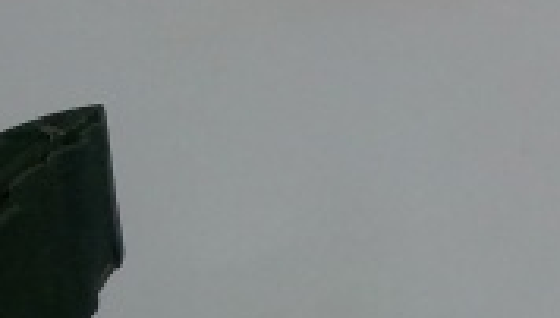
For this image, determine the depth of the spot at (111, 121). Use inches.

About 10.1 in.

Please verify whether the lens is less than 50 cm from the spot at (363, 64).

Yes.

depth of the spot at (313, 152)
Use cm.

About 24.1 cm.

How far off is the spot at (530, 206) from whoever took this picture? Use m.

About 0.216 m.

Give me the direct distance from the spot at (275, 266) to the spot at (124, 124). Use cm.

About 8.6 cm.

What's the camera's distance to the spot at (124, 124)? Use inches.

About 10.0 in.

